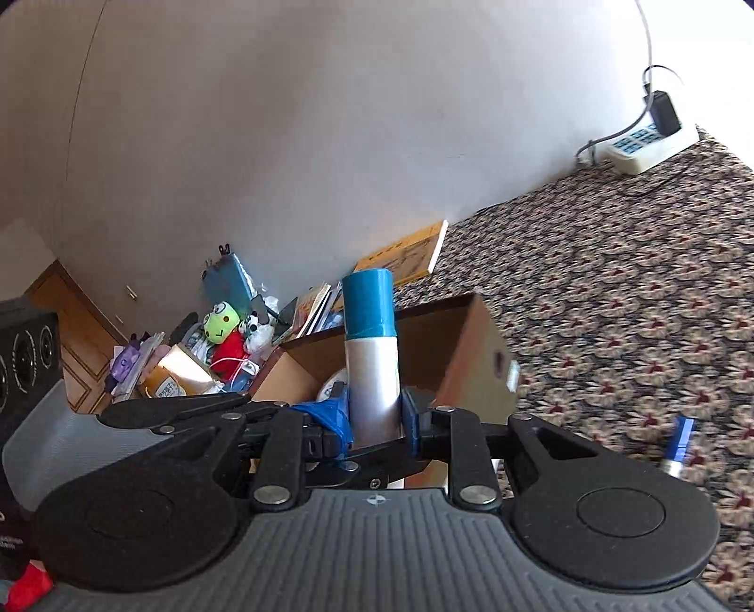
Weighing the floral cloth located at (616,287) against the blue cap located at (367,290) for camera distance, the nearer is the blue cap.
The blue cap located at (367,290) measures 1.6 cm across.
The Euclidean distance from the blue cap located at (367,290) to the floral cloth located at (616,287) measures 32.2 cm.
